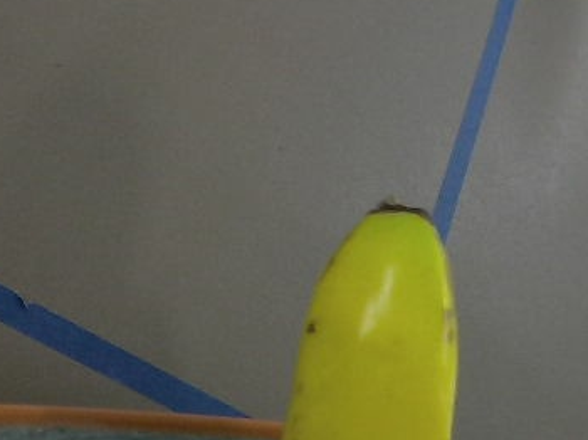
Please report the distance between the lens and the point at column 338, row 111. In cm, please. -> 32.8
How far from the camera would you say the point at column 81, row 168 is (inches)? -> 10.5
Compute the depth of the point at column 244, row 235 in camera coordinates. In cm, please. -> 28.8
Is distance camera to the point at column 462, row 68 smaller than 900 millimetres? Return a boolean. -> True
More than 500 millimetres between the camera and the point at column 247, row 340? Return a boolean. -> False
